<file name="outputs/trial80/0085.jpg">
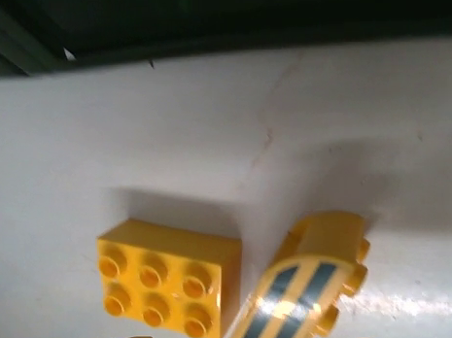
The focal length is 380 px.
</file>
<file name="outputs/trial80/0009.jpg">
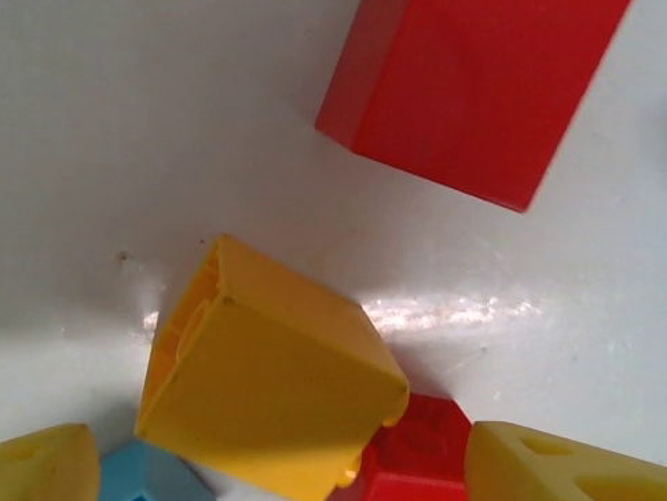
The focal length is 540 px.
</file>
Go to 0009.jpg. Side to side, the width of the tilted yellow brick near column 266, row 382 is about 1.9 inches.
